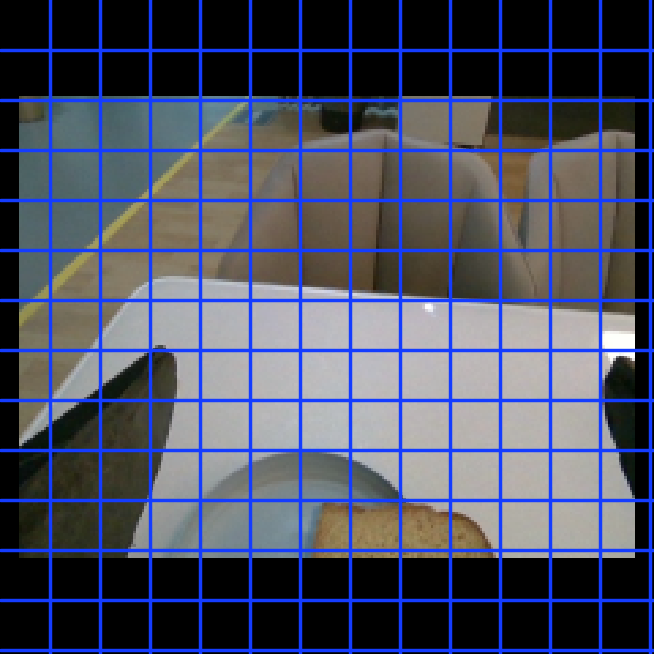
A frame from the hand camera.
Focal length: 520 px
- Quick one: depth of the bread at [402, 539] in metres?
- about 0.393 metres
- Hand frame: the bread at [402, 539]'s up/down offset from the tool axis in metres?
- 0.312 metres down
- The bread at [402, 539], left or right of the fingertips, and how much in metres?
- 0.039 metres to the right
